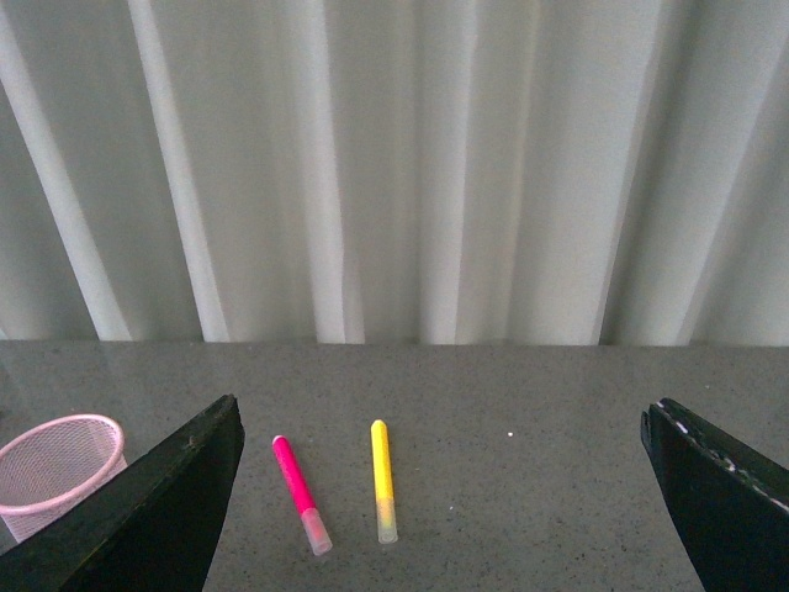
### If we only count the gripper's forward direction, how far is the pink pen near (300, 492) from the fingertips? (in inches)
Still 8.1 inches.

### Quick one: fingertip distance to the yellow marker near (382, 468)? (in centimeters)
36.3 centimeters, roughly.

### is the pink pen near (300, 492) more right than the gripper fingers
no

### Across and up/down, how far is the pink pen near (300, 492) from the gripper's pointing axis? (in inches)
The alignment correction needed for the pink pen near (300, 492) in gripper coordinates is 3.6 inches to the left and 11.2 inches down.

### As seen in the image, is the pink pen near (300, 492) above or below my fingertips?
The pink pen near (300, 492) appears below the fingertips in the image.

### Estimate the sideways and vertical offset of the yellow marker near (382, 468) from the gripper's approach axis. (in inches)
It's 0.8 inches to the left and 11.0 inches down.

